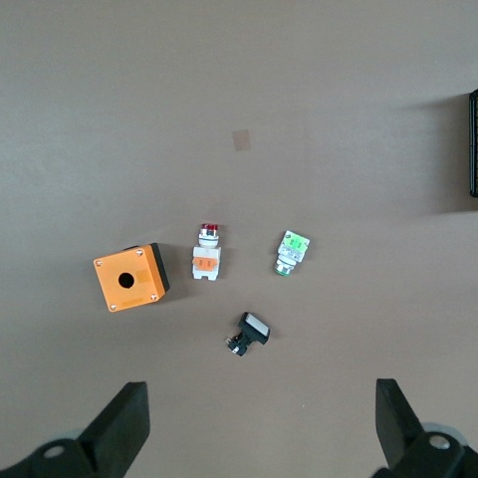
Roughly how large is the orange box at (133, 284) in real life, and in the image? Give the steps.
Real size ≈ 7.8 cm
Endpoints: (124, 251), (140, 305)
Apparent size = √((140 − 124)² + (305 − 251)²) = 56 px
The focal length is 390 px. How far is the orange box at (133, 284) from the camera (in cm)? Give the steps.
Depth = focal length × real size / apparent size = 390 × 7.8 / 56 = 54.3 cm
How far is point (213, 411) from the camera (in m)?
0.62
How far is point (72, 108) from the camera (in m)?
0.55
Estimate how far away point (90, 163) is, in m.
0.56
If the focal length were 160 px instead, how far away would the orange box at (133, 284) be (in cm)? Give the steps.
Depth = focal length × real size / apparent size = 160 × 7.8 / 56 = 22.3 cm
